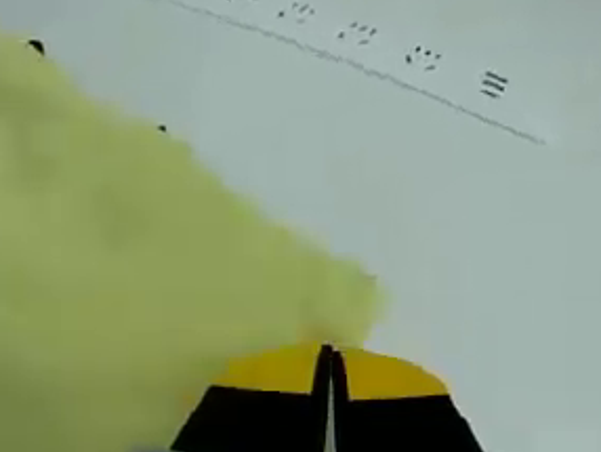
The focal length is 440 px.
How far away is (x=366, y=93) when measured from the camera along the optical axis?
0.689ft

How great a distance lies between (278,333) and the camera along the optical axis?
0.13m

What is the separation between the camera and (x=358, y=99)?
20.6 centimetres

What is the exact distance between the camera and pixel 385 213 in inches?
6.55

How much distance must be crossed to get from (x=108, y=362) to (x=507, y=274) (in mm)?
138

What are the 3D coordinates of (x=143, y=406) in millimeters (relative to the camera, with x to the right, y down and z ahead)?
(-44, 53, 114)

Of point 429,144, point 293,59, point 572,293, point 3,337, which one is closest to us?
point 3,337

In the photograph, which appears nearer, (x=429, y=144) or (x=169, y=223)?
(x=169, y=223)

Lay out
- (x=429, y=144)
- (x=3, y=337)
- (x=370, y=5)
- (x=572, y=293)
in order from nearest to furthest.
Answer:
1. (x=3, y=337)
2. (x=572, y=293)
3. (x=429, y=144)
4. (x=370, y=5)

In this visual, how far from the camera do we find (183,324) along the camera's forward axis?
0.13 m

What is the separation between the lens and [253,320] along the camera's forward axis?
13.5 cm

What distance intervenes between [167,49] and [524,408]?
23.7cm

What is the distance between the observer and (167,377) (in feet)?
0.40

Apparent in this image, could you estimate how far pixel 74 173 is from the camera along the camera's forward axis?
0.16 meters

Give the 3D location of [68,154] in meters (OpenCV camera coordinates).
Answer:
(-0.098, -0.026, 0.167)

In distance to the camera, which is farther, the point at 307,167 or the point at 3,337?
the point at 307,167

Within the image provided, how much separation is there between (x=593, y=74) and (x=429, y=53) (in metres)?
0.13

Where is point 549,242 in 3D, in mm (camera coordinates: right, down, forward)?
(100, 11, 161)

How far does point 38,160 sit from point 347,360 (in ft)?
0.49

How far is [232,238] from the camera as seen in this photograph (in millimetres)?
148

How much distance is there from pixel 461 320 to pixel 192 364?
0.286ft

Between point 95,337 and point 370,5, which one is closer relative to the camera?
point 95,337

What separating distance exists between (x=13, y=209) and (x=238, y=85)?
121 mm
